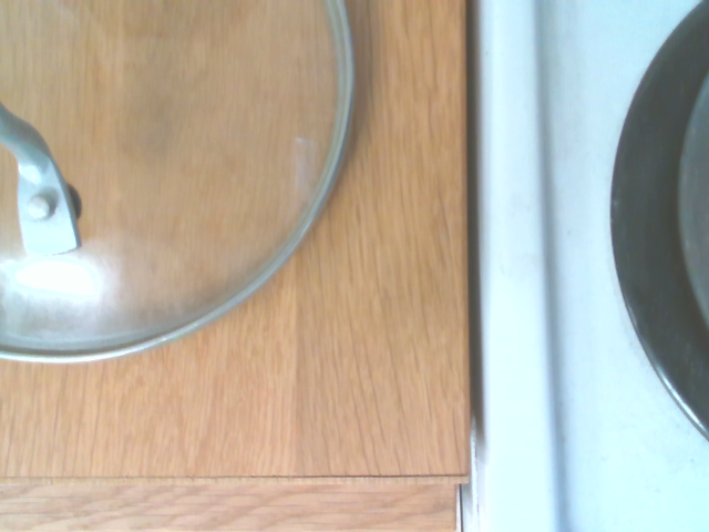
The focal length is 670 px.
If I'm looking through this camera, how far away is the lid at (167,166)? In m, please. 0.200 m
Tell me how far into the scene point (677,313) sits, measured from the camera. In m, please. 0.195 m
distance camera point (183,398)
In m, please. 0.192 m
